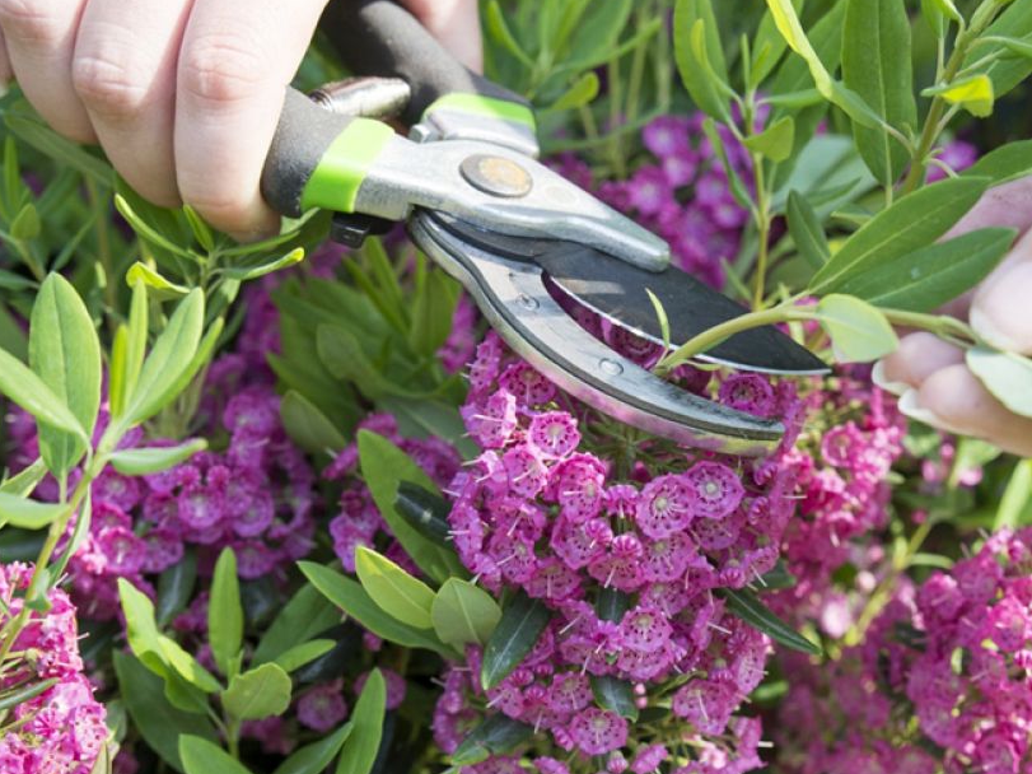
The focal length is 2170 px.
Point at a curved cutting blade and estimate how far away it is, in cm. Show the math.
Pixel: (582, 349)
Endpoints: (410, 232), (764, 453)
Apparent size = √((764 - 410)² + (453 - 232)²) = 417 px
True size ≈ 9.4 cm
Depth = focal length · true size / apparent size = 2170 · 9.4 / 417 = 48.9 cm
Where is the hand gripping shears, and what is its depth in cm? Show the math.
Pixel: (508, 225)
Endpoints: (323, 26), (778, 439)
Apparent size = √((778 - 323)² + (439 - 26)²) = 614 px
True size ≈ 14.7 cm
Depth = focal length · true size / apparent size = 2170 · 14.7 / 614 = 52.0 cm
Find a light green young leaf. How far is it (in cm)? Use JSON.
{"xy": [878, 66], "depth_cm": 51.7}
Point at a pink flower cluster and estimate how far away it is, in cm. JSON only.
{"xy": [976, 709], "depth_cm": 54.7}
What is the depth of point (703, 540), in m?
0.49
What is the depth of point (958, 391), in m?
0.44
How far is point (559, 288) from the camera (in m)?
0.52
